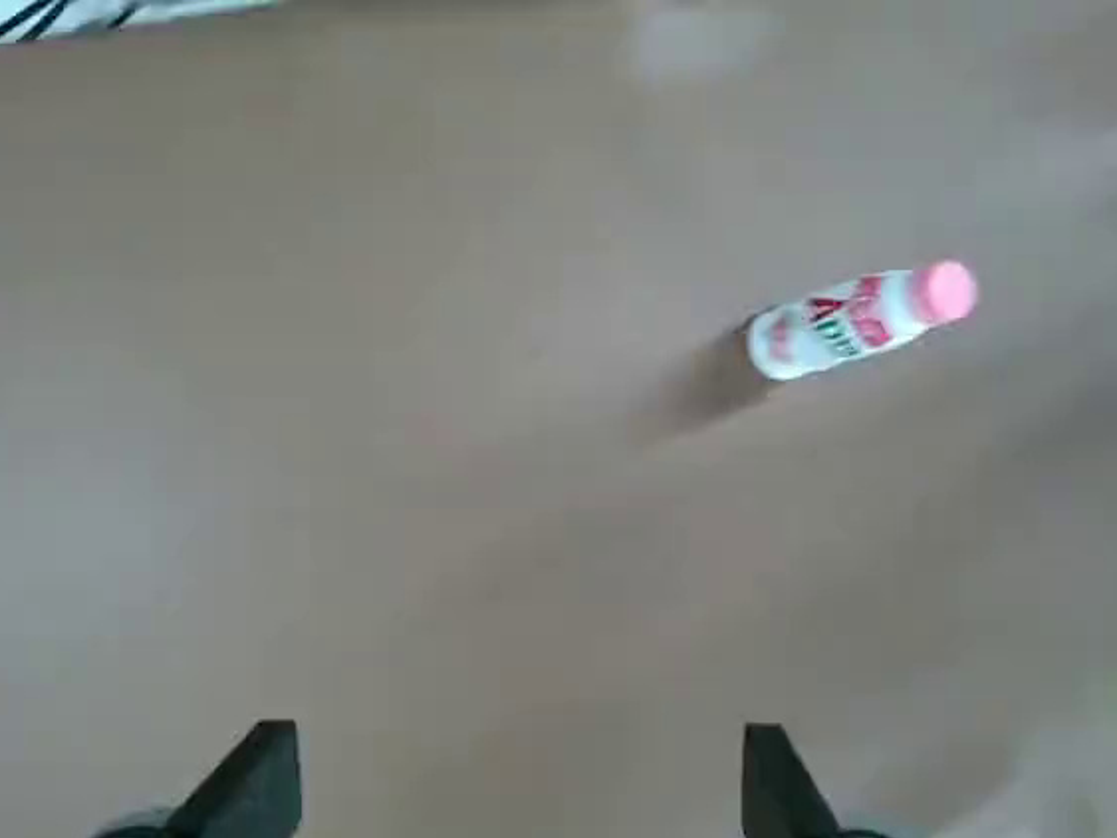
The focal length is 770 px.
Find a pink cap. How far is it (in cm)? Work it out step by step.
Location: (945, 288)
Endpoints: (911, 291), (977, 291)
Size in the image = 977 - 911 = 66 px
Actual size ≈ 4.5 cm
Depth = focal length * actual size / size in the image = 770 * 4.5 / 66 = 52.5 cm
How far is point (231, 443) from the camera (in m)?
0.549
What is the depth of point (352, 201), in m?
0.578
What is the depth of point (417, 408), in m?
0.592
